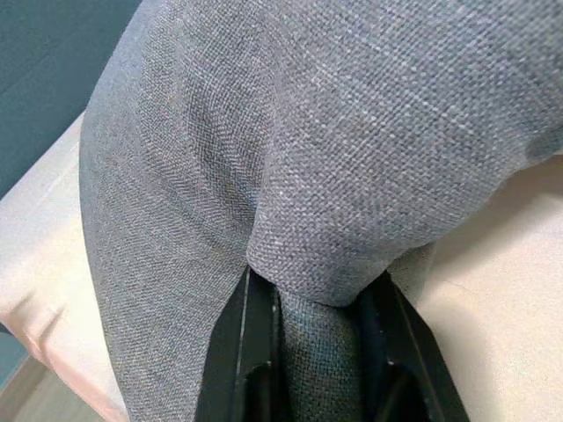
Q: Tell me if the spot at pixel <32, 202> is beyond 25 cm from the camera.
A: Yep.
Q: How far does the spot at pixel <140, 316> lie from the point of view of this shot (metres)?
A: Estimated at 0.122 m.
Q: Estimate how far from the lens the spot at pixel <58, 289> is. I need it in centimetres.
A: Its depth is about 29.4 cm.
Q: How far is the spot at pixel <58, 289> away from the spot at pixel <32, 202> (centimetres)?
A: Somewhere around 25.2 cm.
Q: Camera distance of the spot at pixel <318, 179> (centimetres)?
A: It's roughly 6.5 cm from the lens.
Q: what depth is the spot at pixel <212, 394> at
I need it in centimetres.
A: It's about 6.2 cm away.
